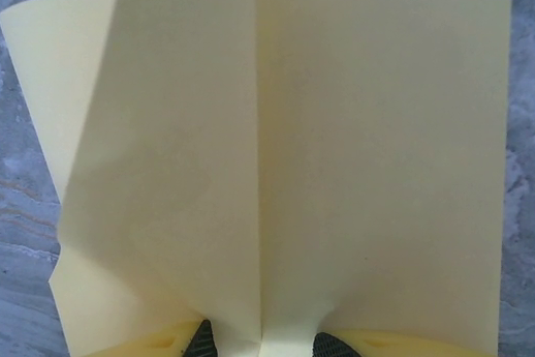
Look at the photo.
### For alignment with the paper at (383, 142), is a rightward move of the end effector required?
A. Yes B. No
A

